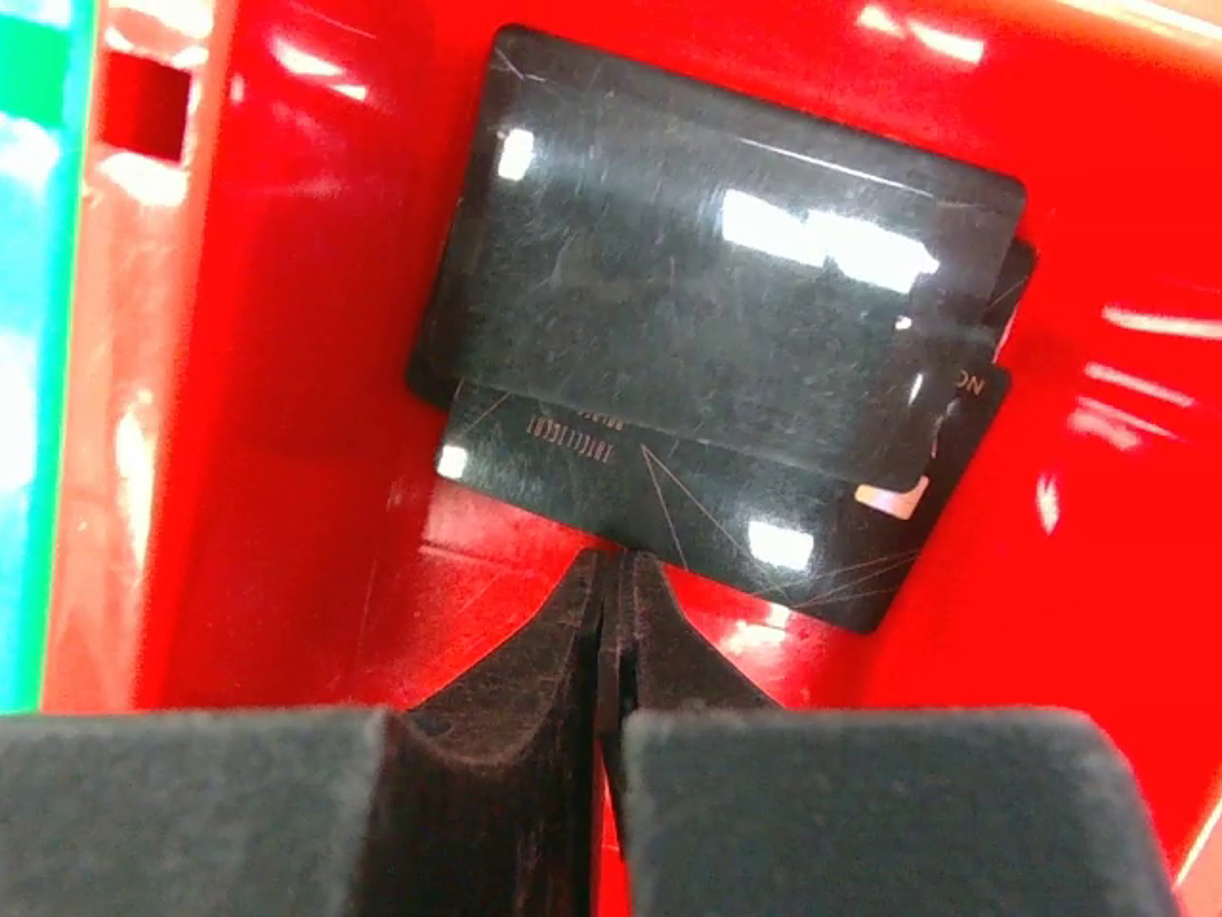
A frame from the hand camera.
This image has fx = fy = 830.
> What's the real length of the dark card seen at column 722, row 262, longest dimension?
I'd say 82mm.
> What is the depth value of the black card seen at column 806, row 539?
About 141mm.
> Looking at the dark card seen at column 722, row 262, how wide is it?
51mm wide.
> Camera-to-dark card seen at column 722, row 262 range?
Roughly 125mm from the viewpoint.
